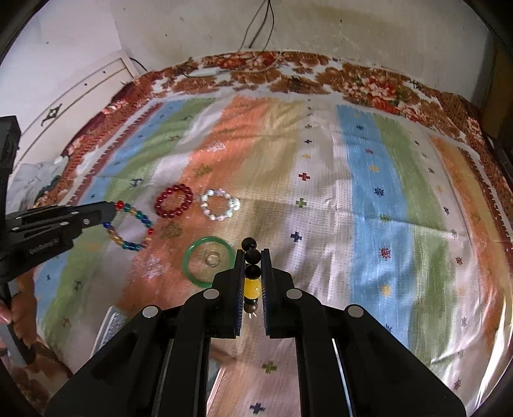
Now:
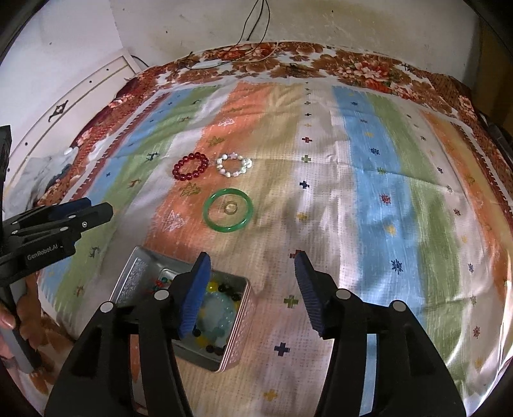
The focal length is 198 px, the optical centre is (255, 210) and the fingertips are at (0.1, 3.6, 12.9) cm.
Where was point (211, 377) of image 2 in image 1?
out of view
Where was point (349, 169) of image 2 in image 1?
[349, 218]
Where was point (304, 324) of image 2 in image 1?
[280, 389]
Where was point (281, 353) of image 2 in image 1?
[256, 411]
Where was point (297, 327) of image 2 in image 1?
[273, 392]
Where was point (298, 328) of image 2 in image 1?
[274, 392]
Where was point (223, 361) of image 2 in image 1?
out of view
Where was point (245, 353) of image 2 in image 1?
[222, 407]
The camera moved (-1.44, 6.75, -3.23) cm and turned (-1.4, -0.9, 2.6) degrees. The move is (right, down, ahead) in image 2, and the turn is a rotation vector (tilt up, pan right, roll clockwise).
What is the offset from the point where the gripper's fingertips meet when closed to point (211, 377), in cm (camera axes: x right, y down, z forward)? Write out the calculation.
Match in image 1: out of view, so can't triangulate
Depth ≈ 15.6 cm
Right of the camera ≈ -4.9 cm
Down from the camera ≈ 18.5 cm
From the fingertips = (right, down, depth) - fingertips = (-4.9, 18.5, 15.6) - (0.1, 3.6, 12.9) = (-5.0, 14.9, 2.7) cm
Between the fingers? no
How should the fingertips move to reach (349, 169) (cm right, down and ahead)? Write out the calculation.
Match in image 1: (349, 218)
Lens distortion: too large to triangulate
Depth ≈ 30.9 cm
Right of the camera ≈ 16.2 cm
Down from the camera ≈ -7.0 cm
From the fingertips = (right, down, depth) - fingertips = (16.2, -7.0, 30.9) - (0.1, 3.6, 12.9) = (16.1, -10.6, 18.0) cm
Between the fingers? no
